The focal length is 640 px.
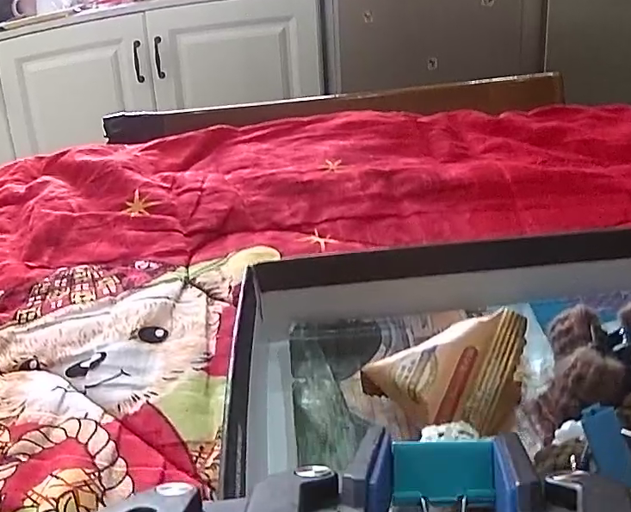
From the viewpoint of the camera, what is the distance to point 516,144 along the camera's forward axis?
45.6 cm

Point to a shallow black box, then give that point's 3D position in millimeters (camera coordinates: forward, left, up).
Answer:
(533, 261), at (269, -95, -2)

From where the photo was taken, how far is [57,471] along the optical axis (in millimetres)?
219

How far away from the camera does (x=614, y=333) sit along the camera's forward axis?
21.3 centimetres

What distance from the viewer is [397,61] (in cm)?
130.2

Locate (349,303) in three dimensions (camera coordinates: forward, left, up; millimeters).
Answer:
(271, -14, -20)

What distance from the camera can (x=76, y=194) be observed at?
1.467ft

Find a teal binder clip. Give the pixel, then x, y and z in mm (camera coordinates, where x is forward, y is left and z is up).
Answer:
[444, 473], at (138, -28, -50)

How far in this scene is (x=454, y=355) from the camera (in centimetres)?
19.6

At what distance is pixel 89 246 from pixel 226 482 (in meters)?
0.25

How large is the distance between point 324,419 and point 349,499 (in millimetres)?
118

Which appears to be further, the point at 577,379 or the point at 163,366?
the point at 163,366

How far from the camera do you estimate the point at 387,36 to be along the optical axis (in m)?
1.28

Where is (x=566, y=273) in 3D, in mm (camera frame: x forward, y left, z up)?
(271, -112, -7)

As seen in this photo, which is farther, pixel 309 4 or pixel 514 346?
pixel 309 4

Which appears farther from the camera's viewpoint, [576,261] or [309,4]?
[309,4]

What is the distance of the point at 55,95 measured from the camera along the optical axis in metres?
1.64

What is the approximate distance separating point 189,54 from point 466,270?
1.51 meters

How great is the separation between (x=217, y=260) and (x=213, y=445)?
141mm
